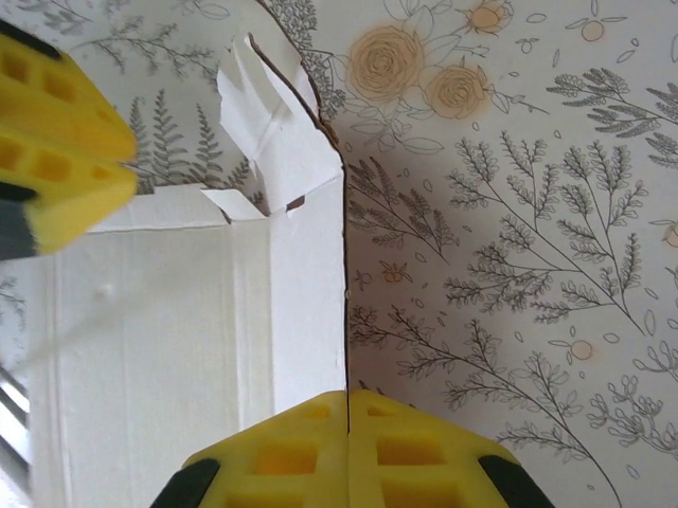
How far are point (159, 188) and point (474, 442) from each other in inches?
10
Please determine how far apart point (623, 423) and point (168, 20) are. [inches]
13
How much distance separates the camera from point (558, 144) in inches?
8
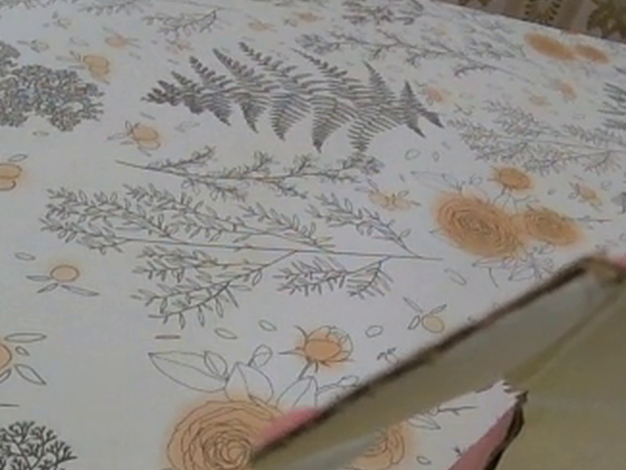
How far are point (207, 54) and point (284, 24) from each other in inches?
3
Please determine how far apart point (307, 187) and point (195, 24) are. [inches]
6
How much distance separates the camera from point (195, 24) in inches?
17
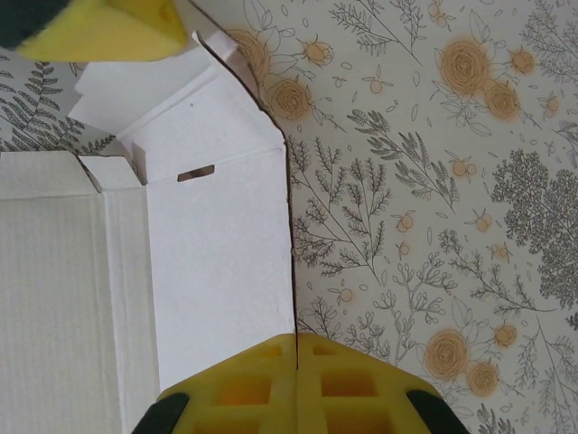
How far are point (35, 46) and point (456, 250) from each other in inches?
11
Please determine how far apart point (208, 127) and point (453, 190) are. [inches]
8
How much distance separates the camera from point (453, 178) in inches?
10
